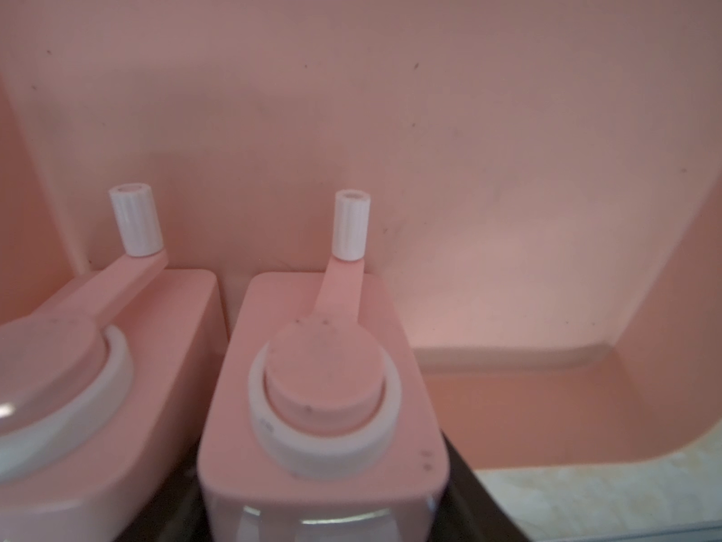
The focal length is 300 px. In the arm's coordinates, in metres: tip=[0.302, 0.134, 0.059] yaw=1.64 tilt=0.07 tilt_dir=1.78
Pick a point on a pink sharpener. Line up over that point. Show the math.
Pink sharpener: pixel (54, 424)
Going straight down, the gripper lands at: (312, 330)
Gap right in the image ≈ -0.052 m
Gap up in the image ≈ 0.037 m, ignoring height (the point only appears below the landing spot because of the viewpoint)
Image right, in the arm's axes = (cos(yaw), sin(yaw)) = (cos(1.64), sin(1.64)) = (-0.069, 0.998)
Image up, in the arm's axes = (-sin(yaw), cos(yaw)) = (-0.998, -0.069)
Move = gap right * image right + gap up * image up = -0.052 * (-0.069, 0.998) + 0.037 * (-0.998, -0.069) = (-0.033, -0.054) m
Goal = tip + move = (0.302, 0.134) + (-0.033, -0.054) = (0.269, 0.080) m
Distance to move = sqrt((-0.033)^2 + (-0.054)^2) = 0.063 m
Lined up already (within 0.02 m)? 0.063 >= 0.02, so no
